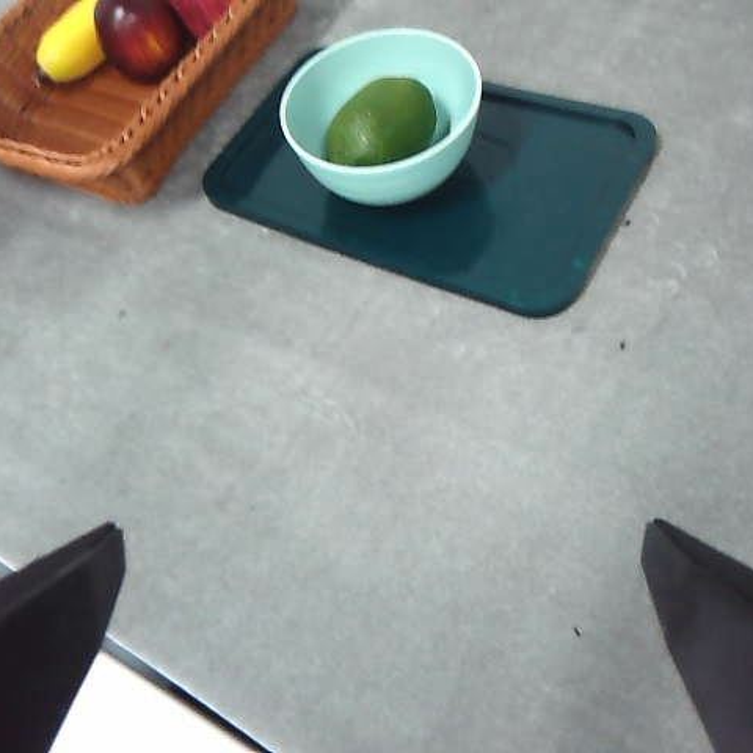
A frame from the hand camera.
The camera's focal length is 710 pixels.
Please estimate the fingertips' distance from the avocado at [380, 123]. Around 13.3 inches to the avocado at [380, 123].
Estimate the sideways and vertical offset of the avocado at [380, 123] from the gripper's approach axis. You'd move 0.1 inches left and 2.3 inches up.
